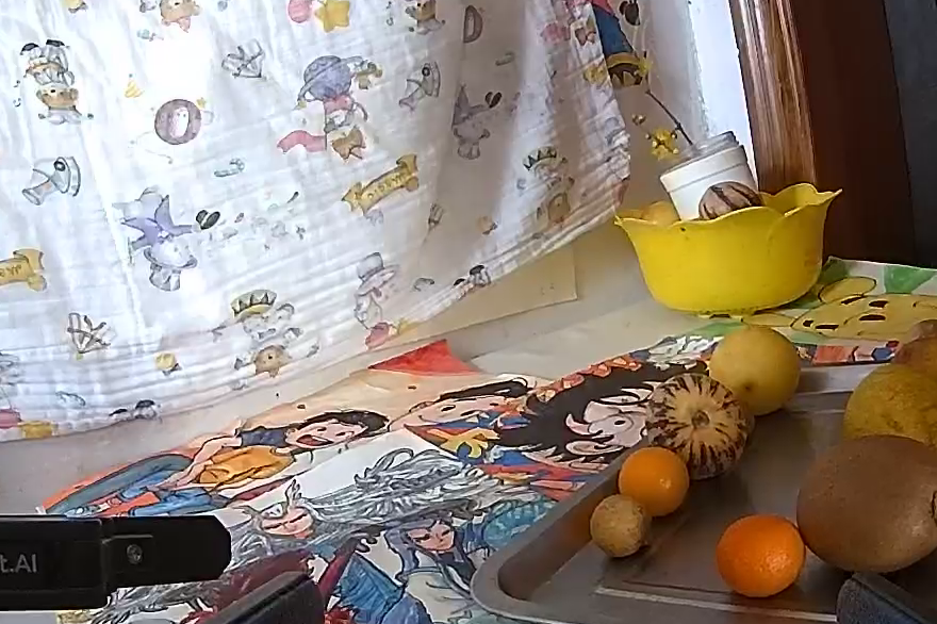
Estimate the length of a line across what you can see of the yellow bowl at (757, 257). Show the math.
True span ≈ 16.9 cm
Edges: (642, 272), (823, 239)
Span in the image = √((823 - 642)² + (272 - 239)²) = 184 px
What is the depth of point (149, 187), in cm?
49.3
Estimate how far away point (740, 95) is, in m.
0.834
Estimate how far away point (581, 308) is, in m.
0.799
